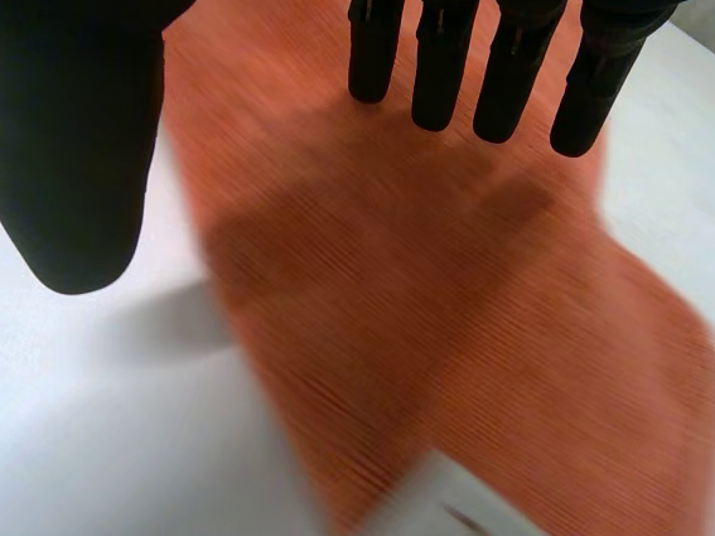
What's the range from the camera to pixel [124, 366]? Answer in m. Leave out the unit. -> 0.180
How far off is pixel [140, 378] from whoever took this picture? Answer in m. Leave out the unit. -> 0.179
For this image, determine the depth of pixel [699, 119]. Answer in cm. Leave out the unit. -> 44.5
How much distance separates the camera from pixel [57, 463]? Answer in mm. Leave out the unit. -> 161
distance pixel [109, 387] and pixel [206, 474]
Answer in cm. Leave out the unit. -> 4.6
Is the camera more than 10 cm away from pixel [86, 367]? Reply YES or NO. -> YES
